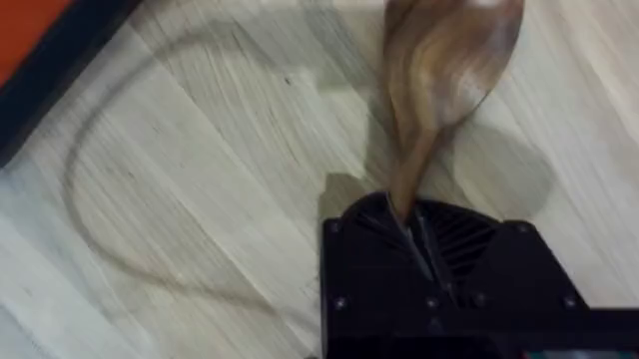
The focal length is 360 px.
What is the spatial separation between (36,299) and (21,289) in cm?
1.1

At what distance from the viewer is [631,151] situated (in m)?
0.21

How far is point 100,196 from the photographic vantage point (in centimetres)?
21.9

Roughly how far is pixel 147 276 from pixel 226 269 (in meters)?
0.05

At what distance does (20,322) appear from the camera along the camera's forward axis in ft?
0.78

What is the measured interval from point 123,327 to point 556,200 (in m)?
0.28

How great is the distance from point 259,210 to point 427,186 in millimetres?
102

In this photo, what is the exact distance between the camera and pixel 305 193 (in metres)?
0.22

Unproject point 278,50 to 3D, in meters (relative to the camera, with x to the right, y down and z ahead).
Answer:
(-0.021, -0.073, 0.201)

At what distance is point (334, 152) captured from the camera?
8.32 inches

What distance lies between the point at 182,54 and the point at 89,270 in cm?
14.6

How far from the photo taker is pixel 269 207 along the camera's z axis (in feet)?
0.72

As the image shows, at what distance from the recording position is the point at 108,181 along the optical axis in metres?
0.22

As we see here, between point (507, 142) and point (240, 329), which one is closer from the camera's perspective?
point (507, 142)

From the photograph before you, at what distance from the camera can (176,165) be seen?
21.4 cm

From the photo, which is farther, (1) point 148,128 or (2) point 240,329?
(2) point 240,329

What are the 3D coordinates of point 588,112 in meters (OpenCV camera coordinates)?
(0.154, -0.040, 0.206)

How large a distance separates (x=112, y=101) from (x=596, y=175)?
0.930 feet

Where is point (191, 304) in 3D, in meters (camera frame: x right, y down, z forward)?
(-0.080, 0.078, 0.232)

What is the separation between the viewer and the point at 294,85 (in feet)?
0.67

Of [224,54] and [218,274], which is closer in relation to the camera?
[224,54]
